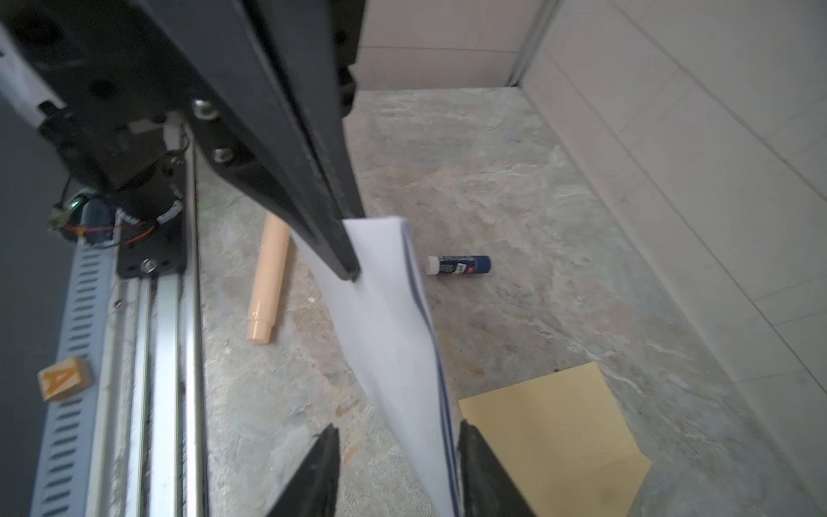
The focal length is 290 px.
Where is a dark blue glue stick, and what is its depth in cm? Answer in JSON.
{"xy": [461, 265], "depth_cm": 42.9}
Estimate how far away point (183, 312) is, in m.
0.351
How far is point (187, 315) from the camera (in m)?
0.347
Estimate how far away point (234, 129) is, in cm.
7.7
